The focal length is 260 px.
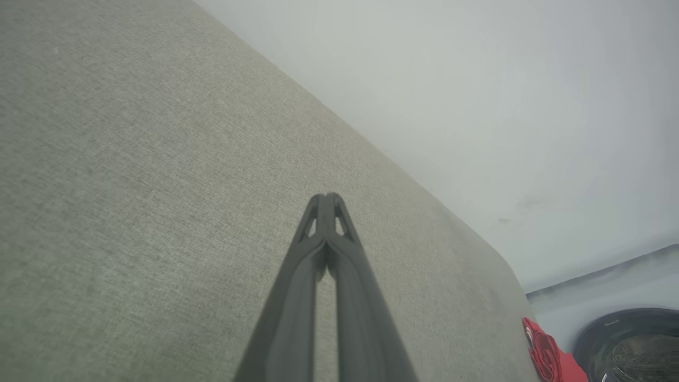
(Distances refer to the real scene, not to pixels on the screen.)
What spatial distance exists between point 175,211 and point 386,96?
1.804 ft

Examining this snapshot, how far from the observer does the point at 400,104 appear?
634 millimetres

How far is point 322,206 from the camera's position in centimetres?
9.7

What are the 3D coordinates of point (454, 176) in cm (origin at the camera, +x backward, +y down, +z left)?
(-75.3, -1.6, -33.8)

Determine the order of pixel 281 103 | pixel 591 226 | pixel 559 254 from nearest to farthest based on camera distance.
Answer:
1. pixel 281 103
2. pixel 591 226
3. pixel 559 254

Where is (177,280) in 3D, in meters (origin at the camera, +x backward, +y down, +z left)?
(-0.158, 0.061, 0.099)

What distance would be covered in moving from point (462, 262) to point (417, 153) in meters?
0.358

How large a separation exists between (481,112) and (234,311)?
2.197 feet

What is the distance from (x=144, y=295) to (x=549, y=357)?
583 mm

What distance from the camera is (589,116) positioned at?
0.608 metres

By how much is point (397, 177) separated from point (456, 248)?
16.0cm

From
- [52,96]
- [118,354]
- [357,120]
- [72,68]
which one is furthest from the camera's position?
[357,120]

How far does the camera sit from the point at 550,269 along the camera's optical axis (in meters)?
0.989

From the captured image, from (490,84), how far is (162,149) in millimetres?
651

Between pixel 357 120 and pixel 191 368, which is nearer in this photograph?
pixel 191 368

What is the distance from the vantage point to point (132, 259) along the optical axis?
0.148m

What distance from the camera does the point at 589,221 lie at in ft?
2.677

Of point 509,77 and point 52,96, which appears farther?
point 509,77

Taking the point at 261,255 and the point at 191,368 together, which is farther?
the point at 261,255

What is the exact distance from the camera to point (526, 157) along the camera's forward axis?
0.693m

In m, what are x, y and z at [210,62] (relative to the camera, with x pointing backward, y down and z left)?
(-0.300, -0.139, 0.148)

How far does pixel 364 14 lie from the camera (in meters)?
0.523

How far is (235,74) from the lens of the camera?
0.320 metres
